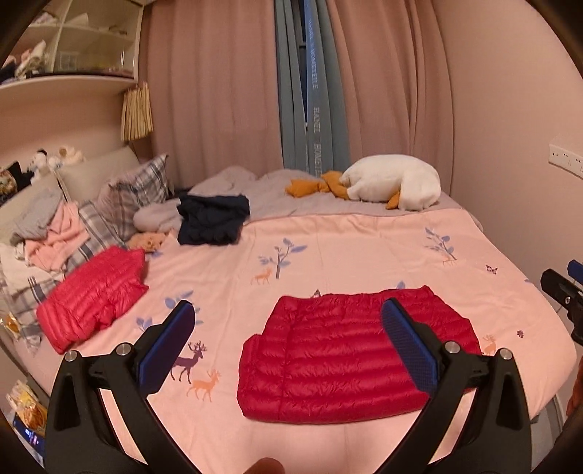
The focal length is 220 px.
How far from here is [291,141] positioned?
4.570 ft

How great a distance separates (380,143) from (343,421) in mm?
1532

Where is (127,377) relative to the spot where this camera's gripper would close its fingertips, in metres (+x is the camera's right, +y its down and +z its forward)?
(-0.052, 0.010, -0.083)

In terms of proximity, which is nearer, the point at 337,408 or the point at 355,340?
the point at 337,408

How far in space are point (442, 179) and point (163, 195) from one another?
1.974 metres

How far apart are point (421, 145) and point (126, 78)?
2.164 m

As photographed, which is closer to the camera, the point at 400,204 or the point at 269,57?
the point at 400,204

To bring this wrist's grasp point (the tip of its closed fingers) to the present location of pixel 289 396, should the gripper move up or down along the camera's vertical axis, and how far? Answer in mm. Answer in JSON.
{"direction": "down", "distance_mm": 203}

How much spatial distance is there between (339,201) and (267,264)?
1.559 feet

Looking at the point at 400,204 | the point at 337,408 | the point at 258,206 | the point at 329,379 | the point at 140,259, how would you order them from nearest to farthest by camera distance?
the point at 337,408
the point at 329,379
the point at 140,259
the point at 400,204
the point at 258,206

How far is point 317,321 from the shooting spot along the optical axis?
1.283 feet

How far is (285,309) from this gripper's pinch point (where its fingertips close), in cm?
34.7

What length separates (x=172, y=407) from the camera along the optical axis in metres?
0.275

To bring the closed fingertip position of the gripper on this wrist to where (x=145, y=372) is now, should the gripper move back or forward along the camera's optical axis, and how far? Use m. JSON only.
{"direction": "back", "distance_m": 0.074}

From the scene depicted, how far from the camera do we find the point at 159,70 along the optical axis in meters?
1.123

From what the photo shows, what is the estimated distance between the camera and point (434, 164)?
4.451 feet

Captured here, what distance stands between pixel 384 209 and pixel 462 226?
1.212 feet

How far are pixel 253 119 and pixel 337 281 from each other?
48.17 inches

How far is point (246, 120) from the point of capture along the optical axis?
1345 mm

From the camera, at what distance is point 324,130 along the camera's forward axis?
53.30 inches

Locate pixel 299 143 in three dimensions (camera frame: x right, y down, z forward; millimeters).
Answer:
(68, -619, 1403)

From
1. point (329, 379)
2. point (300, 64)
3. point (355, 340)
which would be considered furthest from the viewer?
point (300, 64)

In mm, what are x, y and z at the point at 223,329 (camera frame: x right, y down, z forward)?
(-149, 211, 470)

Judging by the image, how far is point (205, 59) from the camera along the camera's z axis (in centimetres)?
111.8

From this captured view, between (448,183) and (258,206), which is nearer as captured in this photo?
(258,206)

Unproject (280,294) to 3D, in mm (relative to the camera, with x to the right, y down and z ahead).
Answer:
(-23, 151, 573)

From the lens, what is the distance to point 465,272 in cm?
53.1
